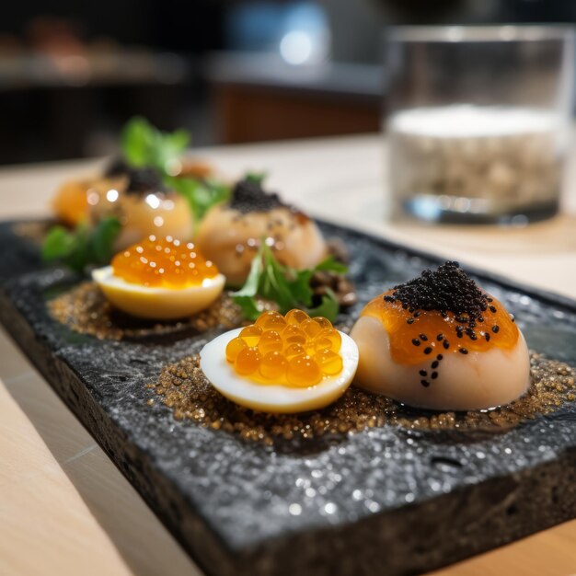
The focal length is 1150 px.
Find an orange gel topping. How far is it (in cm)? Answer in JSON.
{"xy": [440, 330], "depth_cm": 32.7}
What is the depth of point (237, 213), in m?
0.433
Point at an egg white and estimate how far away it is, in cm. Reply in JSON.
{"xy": [452, 373], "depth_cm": 32.2}
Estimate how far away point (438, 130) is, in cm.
51.9
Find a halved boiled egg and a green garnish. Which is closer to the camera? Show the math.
Halved boiled egg: at (441, 345), depth ≈ 32.5 cm
Green garnish: at (284, 286), depth ≈ 38.9 cm
Compare the depths: 32.5 < 38.9
Closer to the camera: halved boiled egg
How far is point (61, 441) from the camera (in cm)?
33.3
